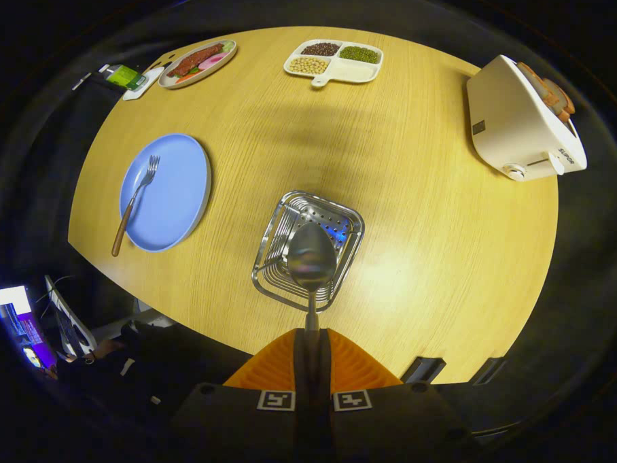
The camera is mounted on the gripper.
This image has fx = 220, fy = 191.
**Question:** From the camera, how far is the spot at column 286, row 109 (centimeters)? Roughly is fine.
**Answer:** 29 cm from the camera.

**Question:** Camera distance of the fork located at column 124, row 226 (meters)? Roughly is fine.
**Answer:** It's 0.29 m away.

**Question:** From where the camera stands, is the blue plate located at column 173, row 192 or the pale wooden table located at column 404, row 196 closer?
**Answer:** The pale wooden table is nearer.

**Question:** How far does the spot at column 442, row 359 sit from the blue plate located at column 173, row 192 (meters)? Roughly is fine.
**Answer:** Around 0.53 m.

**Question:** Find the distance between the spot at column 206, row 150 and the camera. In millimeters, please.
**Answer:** Looks like 319 mm.

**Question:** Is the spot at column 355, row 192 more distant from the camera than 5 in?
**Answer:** yes

